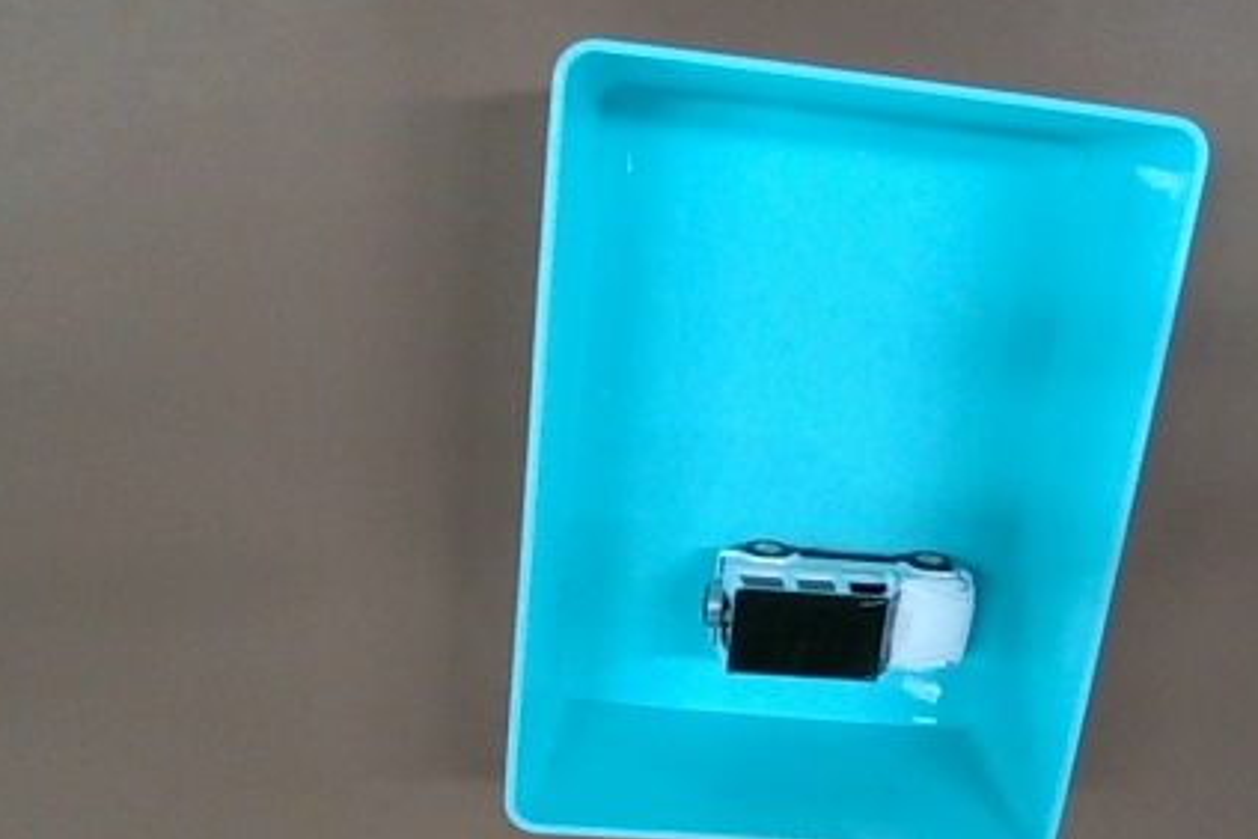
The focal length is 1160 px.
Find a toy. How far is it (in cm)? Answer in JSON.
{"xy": [843, 608], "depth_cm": 50.0}
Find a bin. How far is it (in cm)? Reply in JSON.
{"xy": [807, 313], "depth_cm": 49.1}
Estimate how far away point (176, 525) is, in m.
0.502
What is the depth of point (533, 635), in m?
0.440
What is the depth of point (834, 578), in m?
0.505
